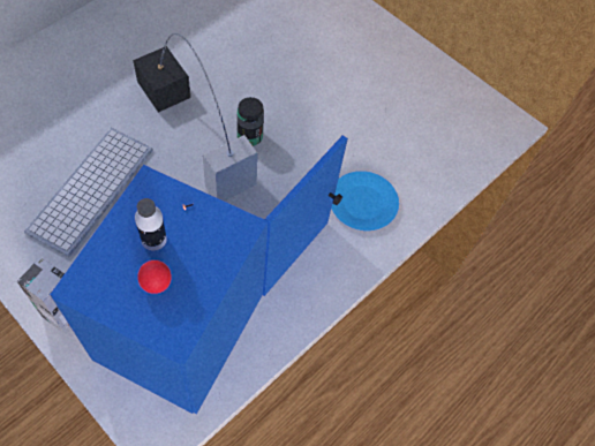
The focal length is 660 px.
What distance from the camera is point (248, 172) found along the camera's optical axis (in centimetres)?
159.7

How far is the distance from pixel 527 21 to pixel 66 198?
1.209m

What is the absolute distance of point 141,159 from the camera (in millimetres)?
1667

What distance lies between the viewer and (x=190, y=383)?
1.188 meters

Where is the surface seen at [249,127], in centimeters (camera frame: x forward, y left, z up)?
(165.2, 12.0, 23.8)

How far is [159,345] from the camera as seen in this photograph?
3.579 ft

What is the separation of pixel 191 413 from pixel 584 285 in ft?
6.146

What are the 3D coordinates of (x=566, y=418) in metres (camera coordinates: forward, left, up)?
(2.405, -0.951, -0.695)

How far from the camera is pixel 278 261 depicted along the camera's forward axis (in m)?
1.437

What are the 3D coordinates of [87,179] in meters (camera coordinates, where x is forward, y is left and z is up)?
(1.623, 0.523, 0.109)

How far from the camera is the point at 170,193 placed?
4.057 feet

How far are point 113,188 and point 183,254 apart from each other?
52.5cm

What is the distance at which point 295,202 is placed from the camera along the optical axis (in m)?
1.282

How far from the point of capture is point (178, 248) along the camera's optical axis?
1181mm

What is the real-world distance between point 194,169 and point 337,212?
0.379m

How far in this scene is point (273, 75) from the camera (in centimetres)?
185.2
